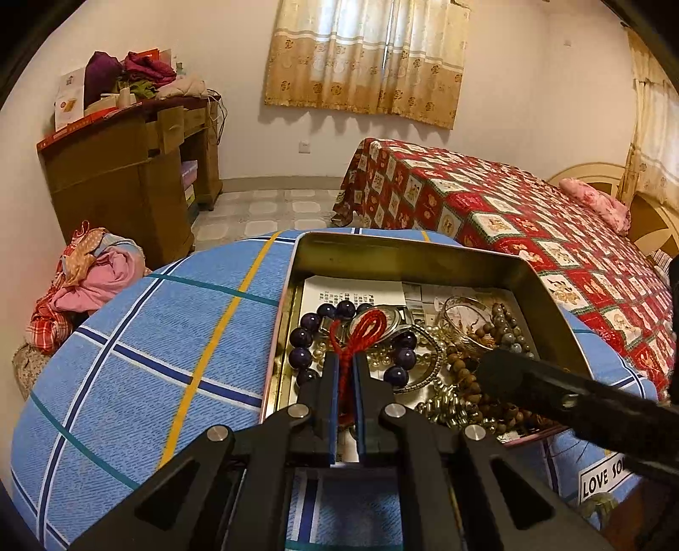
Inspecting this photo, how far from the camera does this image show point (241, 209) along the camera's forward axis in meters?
1.612

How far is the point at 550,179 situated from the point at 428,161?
1906mm

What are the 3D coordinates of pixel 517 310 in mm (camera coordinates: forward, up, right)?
(198, -17, 159)

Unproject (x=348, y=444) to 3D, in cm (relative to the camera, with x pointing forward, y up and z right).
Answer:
(11.3, -7.5, 0.3)

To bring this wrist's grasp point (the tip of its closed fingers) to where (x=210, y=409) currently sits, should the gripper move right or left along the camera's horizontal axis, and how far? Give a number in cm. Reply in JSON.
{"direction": "left", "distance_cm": 7.4}

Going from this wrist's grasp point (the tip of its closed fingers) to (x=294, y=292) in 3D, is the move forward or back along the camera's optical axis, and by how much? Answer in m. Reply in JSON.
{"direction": "forward", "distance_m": 0.059}

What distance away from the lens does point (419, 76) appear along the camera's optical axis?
1.389 meters

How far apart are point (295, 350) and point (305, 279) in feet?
0.231

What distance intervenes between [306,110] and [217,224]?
1036 mm

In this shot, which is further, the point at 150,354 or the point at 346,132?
the point at 346,132

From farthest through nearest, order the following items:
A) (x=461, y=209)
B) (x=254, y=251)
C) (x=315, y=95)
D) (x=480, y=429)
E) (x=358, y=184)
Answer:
1. (x=315, y=95)
2. (x=358, y=184)
3. (x=461, y=209)
4. (x=254, y=251)
5. (x=480, y=429)

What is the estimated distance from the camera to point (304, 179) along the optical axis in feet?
6.280

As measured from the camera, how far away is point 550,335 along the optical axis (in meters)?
0.154

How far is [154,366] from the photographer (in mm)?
130

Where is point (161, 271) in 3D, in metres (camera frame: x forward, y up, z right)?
(0.192, 0.018, -0.161)

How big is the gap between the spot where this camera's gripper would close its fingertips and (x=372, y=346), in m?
0.024

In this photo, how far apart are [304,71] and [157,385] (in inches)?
77.08

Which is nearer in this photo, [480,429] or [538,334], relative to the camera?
[480,429]

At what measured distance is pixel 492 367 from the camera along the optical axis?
3.36 inches

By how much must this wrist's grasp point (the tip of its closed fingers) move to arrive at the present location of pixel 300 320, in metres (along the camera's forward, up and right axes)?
(0.042, 0.016, -0.028)

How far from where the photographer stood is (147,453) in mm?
91

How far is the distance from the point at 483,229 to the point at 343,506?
1.539ft

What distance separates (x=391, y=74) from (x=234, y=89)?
113.1cm

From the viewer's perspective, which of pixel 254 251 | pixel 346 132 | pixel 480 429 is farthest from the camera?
pixel 346 132

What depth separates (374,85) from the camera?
1.426 metres

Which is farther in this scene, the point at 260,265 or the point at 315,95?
the point at 315,95

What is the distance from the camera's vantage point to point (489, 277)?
21.1 centimetres
